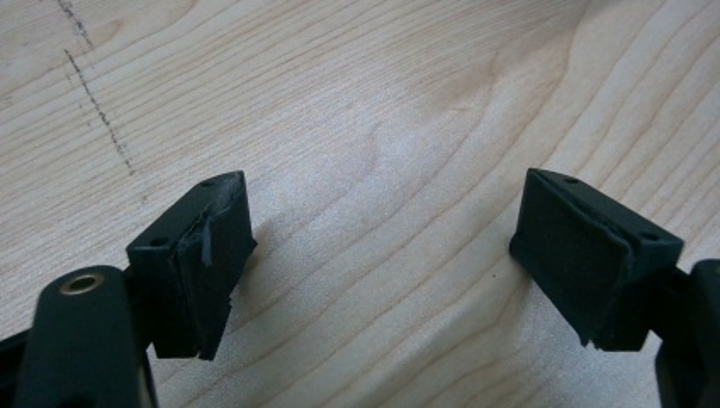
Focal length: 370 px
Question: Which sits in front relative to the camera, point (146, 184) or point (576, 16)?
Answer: point (146, 184)

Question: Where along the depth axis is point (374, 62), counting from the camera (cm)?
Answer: ~13.6 centimetres

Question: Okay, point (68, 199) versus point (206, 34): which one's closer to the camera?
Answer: point (68, 199)

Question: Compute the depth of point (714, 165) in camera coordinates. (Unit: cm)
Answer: ~12.1 centimetres

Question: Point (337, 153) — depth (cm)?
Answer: ~12.0 centimetres

